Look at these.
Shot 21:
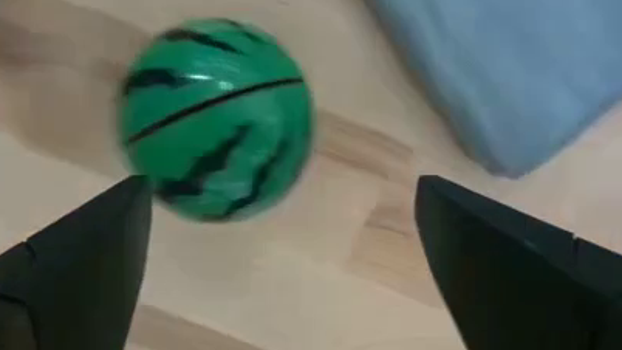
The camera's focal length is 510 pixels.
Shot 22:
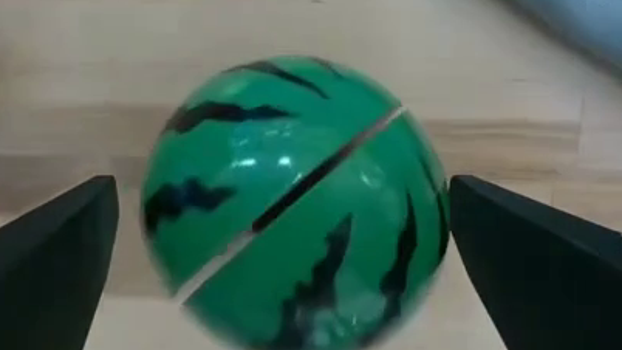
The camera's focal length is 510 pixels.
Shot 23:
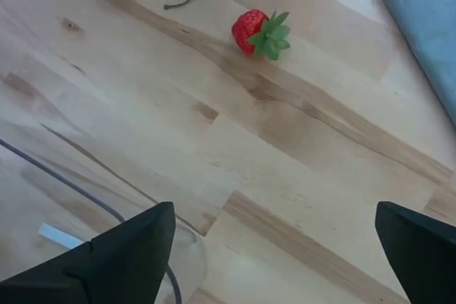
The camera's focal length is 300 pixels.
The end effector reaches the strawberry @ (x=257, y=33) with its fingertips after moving 1 centimeter to the left, 7 centimeters up and 14 centimeters forward.
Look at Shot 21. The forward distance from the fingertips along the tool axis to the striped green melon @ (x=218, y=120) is 3 centimeters.
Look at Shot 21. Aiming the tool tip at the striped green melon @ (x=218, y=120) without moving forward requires 2 centimeters to the left and 1 centimeter up.
